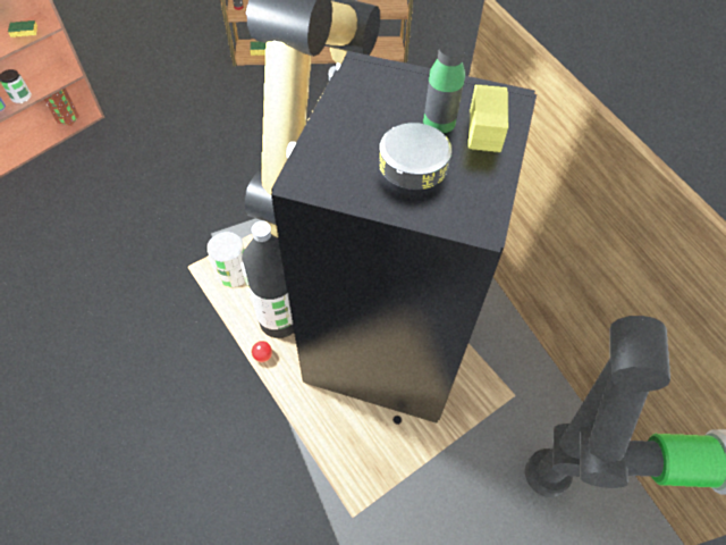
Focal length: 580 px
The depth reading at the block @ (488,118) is 27.8 inches.
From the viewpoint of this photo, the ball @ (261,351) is 44.8 inches away.
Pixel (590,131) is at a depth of 40.8 inches.
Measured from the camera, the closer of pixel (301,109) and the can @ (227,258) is pixel (301,109).
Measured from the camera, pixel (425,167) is 26.2 inches away.
